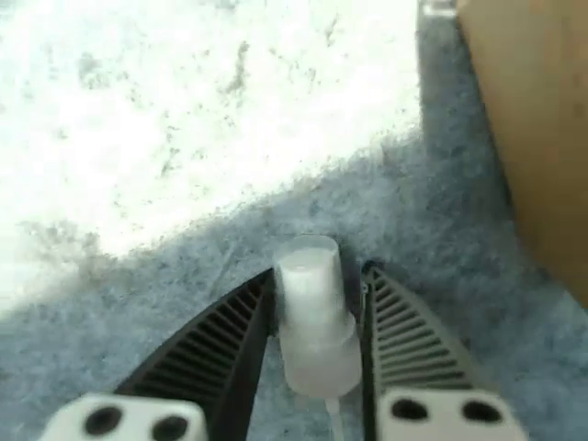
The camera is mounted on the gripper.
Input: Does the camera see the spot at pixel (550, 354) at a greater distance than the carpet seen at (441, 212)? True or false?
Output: true
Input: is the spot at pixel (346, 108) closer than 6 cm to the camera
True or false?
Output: false
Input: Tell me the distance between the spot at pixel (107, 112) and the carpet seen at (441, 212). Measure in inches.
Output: about 3.1 in
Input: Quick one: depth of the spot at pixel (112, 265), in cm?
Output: about 10.8 cm
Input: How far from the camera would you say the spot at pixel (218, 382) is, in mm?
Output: about 90 mm
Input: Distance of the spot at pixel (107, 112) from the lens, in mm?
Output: about 89 mm
